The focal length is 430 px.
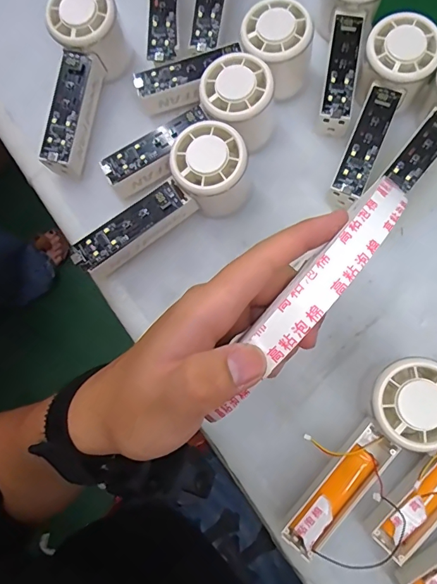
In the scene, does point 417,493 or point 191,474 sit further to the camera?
point 417,493

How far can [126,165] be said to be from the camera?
1.149ft

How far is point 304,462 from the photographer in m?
0.32

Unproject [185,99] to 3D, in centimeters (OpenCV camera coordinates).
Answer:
(-2.9, -17.1, 38.8)

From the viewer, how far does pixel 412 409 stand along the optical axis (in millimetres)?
270

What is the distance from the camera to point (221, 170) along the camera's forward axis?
31.8 cm

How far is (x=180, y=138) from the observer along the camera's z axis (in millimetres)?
328

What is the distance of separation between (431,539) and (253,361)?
0.782ft

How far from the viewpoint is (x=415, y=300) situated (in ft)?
1.14

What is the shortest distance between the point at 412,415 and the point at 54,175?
1.129 ft

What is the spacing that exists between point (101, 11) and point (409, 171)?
0.916 feet

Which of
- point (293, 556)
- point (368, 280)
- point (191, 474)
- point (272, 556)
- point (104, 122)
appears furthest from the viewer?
point (272, 556)

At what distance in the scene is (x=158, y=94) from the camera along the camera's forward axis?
0.37m

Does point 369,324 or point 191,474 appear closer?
point 191,474

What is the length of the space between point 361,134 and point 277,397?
21.8cm

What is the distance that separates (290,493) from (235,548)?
0.19 meters

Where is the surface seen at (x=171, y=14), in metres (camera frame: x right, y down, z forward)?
(-0.041, -0.241, 0.381)

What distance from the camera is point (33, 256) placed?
1116mm

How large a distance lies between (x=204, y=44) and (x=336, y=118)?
0.434 ft

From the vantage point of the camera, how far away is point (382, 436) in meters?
0.29

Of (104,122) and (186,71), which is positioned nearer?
(186,71)

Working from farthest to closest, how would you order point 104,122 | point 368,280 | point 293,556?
point 104,122
point 368,280
point 293,556

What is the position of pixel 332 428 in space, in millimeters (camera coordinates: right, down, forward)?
(88, 105, 330)
